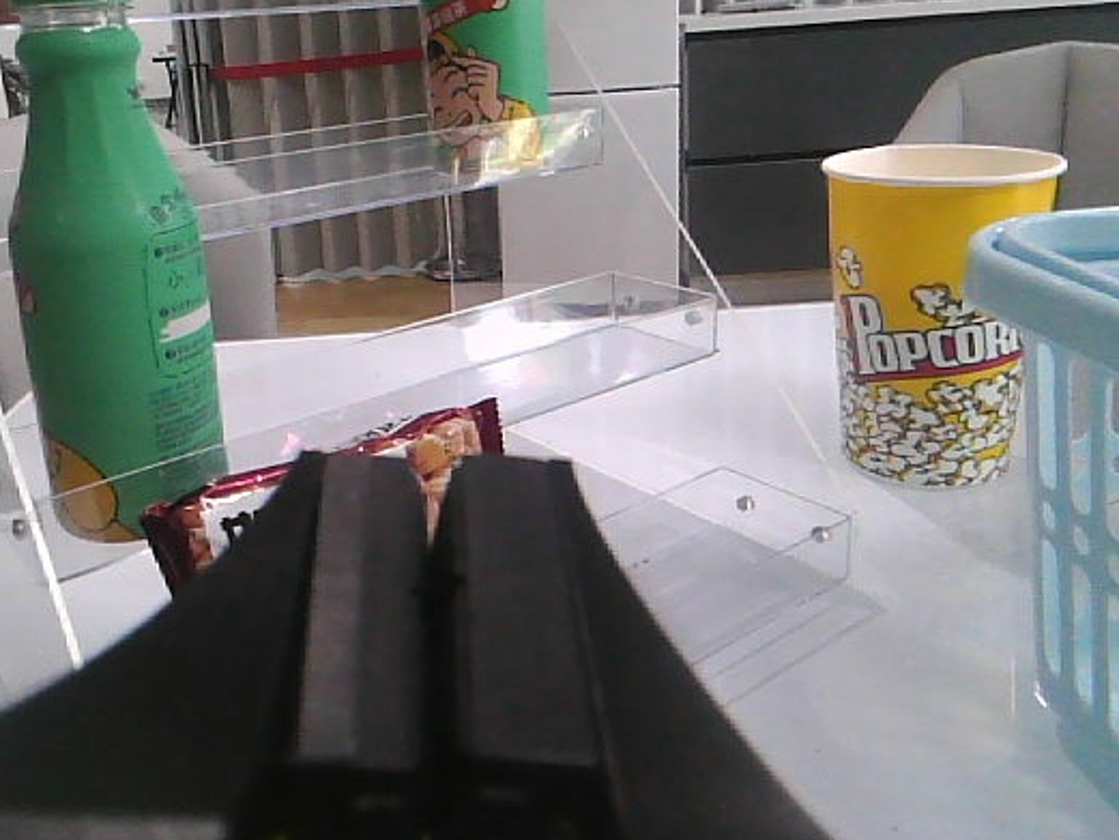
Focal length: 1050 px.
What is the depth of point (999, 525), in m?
0.55
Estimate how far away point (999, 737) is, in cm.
39.9
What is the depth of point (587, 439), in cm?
69.5
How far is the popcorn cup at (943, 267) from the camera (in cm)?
61.3
